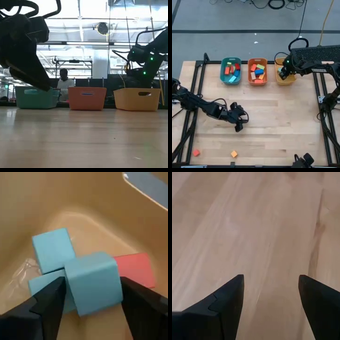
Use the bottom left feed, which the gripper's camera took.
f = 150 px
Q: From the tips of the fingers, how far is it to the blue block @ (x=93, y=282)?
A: roughly 2 cm
